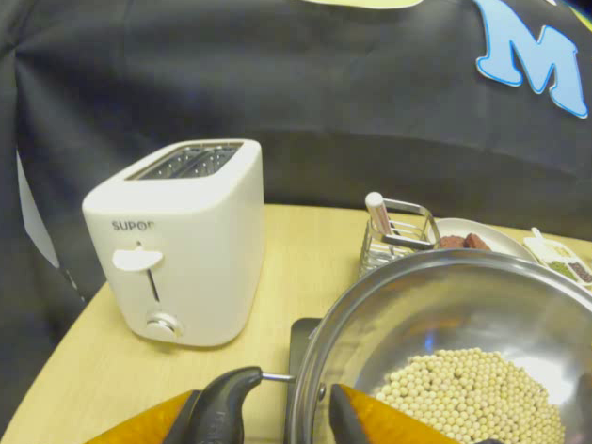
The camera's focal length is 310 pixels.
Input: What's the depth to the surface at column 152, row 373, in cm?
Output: Seen from the camera, the surface at column 152, row 373 lies at a depth of 22.7 cm.
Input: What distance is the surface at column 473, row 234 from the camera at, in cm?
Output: In camera coordinates, the surface at column 473, row 234 has a depth of 45.5 cm.
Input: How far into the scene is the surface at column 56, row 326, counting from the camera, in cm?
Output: The surface at column 56, row 326 is at a depth of 45.1 cm.
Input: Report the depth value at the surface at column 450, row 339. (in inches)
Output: Relative to the camera, the surface at column 450, row 339 sits at a depth of 8.5 in.
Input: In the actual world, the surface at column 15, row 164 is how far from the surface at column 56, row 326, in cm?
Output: The real-world distance between the surface at column 15, row 164 and the surface at column 56, row 326 is approximately 40.1 cm.
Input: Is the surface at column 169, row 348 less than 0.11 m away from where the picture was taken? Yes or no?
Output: No.
